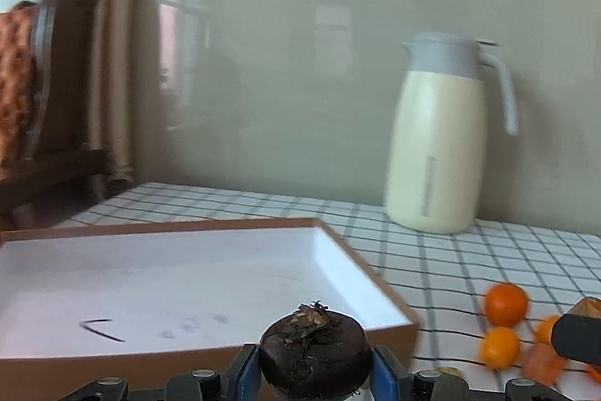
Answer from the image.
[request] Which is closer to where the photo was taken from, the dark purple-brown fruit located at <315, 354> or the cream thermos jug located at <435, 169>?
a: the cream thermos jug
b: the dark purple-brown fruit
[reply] b
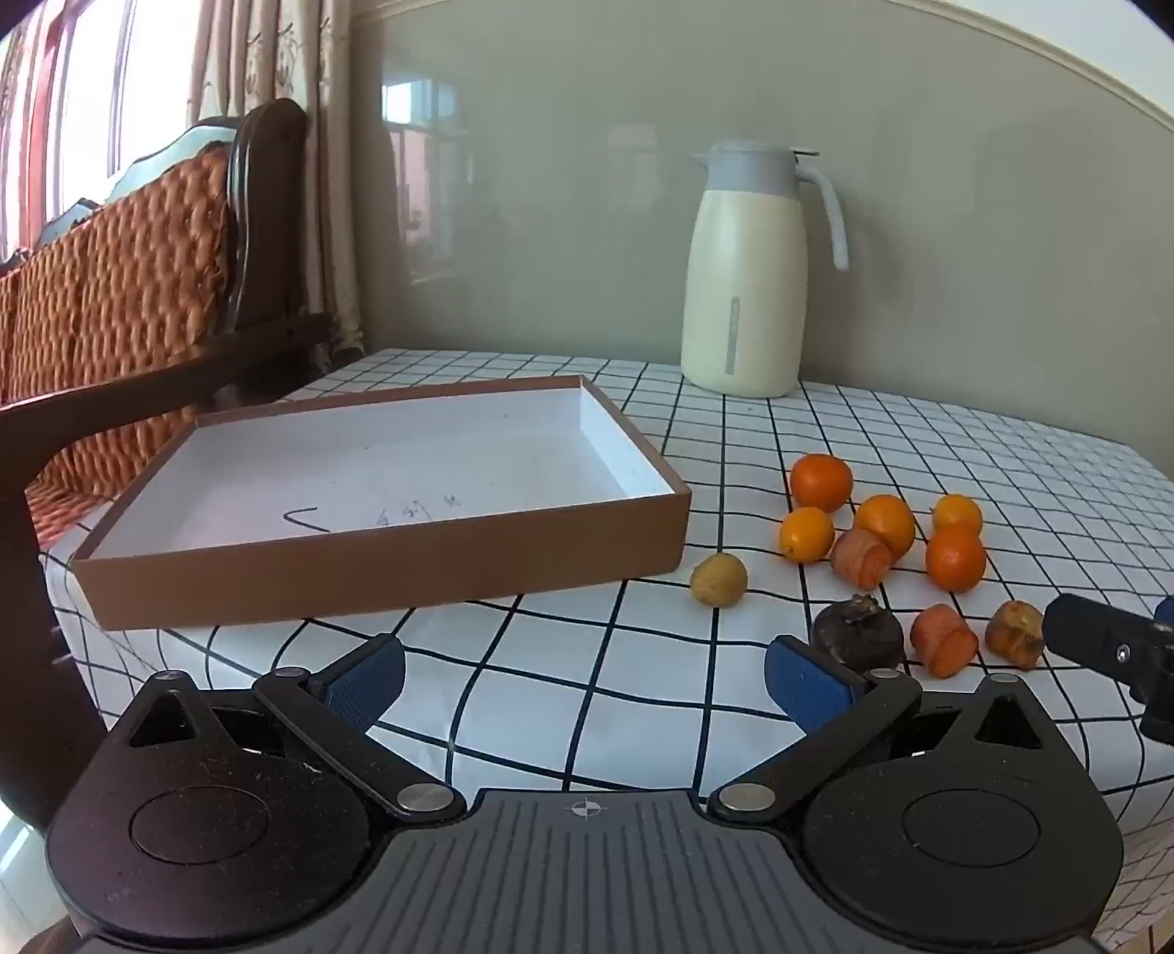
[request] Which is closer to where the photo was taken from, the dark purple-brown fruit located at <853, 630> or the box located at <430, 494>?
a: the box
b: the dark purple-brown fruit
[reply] b
